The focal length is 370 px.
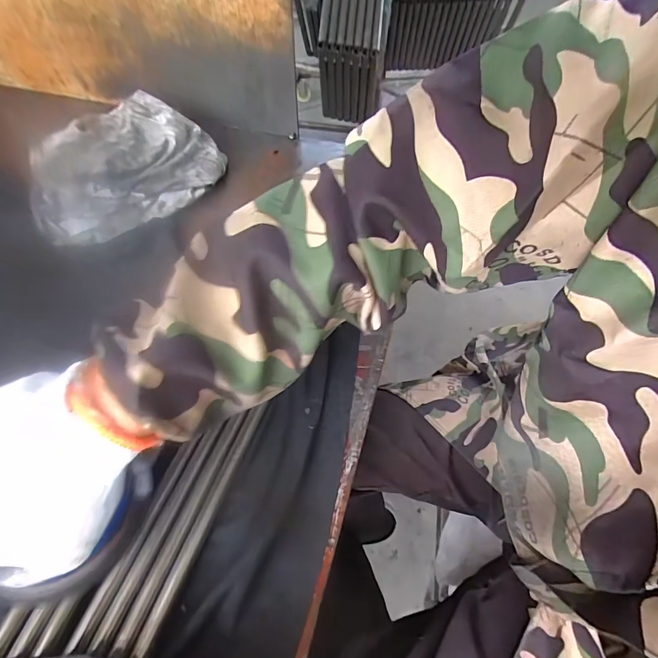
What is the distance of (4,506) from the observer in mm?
193

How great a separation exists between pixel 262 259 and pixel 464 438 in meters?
0.33

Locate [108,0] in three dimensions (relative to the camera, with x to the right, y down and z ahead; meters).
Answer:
(-0.314, -0.466, 0.523)

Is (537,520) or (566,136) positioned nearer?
(566,136)

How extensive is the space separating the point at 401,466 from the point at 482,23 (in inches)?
71.87

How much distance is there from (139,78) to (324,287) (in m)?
0.64

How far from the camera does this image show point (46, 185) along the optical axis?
471 millimetres

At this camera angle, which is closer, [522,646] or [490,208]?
[490,208]

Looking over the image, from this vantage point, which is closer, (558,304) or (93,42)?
(558,304)

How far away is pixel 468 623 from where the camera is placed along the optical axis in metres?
0.39

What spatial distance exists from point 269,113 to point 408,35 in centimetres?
158.4

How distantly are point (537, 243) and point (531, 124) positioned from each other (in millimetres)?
59

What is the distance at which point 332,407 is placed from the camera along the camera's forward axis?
0.35 m

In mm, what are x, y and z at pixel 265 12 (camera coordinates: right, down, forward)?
(-83, -410, 477)

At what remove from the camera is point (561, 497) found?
0.817ft

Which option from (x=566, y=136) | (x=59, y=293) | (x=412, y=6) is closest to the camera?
(x=566, y=136)

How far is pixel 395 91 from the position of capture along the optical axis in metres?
1.53

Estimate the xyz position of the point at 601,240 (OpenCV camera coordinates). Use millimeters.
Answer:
(130, -42, 176)

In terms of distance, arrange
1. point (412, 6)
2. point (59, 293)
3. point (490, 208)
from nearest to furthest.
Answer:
1. point (490, 208)
2. point (59, 293)
3. point (412, 6)

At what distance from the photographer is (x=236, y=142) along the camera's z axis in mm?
584

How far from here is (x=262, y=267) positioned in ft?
0.65

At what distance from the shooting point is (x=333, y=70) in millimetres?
1225

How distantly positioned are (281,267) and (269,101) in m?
0.51
